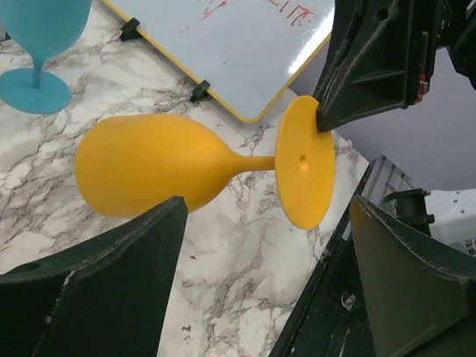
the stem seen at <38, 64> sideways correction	27.3 cm left
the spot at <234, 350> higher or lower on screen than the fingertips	lower
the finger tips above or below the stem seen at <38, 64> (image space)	below
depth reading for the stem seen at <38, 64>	38.7 cm
